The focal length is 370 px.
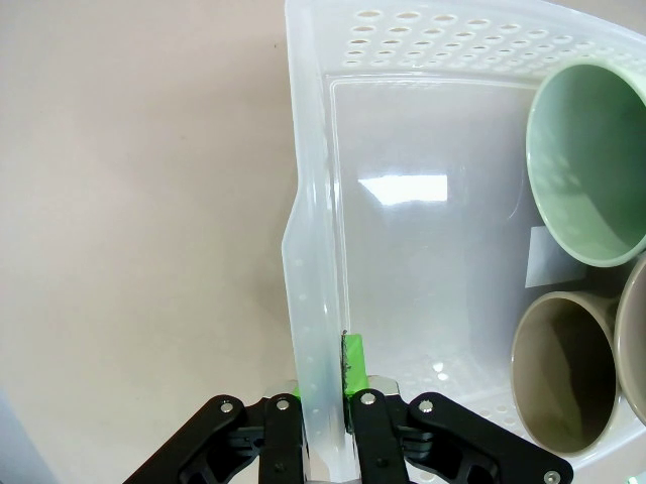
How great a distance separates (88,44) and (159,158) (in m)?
0.094

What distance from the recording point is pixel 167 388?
0.233 metres

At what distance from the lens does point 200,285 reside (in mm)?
208

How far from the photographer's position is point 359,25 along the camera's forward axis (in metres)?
0.107

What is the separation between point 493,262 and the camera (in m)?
0.197

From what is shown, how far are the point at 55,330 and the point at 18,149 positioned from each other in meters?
0.139

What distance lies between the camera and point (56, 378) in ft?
0.791

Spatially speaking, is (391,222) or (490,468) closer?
(490,468)

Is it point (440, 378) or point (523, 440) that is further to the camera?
point (440, 378)

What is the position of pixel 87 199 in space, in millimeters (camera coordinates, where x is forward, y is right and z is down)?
(195, -147, -30)

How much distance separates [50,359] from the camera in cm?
23.5

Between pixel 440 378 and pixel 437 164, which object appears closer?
pixel 437 164

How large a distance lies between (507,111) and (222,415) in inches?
7.60

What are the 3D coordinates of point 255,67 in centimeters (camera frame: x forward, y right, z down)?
(17.1, -3.4, -9.3)

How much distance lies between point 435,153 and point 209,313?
15.9 cm

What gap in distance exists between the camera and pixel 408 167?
18.4 centimetres

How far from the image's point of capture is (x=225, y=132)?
0.596 ft

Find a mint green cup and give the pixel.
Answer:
(590, 162)
